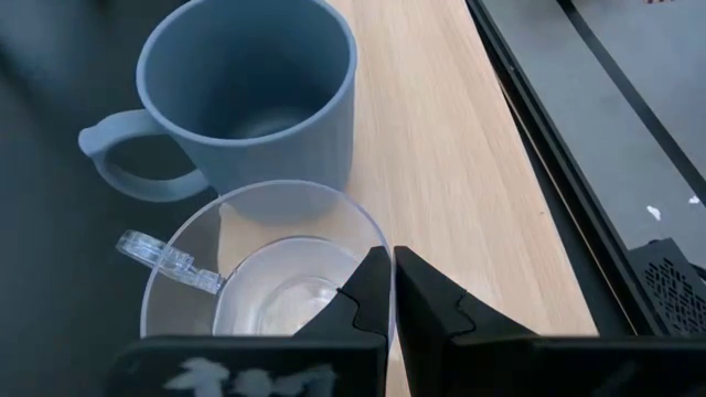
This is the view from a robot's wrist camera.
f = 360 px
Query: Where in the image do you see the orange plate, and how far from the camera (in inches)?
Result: Not in frame
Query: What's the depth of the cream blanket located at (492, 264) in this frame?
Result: Not in the image
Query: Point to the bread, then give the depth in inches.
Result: Not in view
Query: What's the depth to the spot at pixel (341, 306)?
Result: Roughly 2.7 inches
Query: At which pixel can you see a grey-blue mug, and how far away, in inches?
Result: (248, 89), 7.8 inches
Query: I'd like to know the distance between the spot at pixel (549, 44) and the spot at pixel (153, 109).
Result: Roughly 76.6 inches
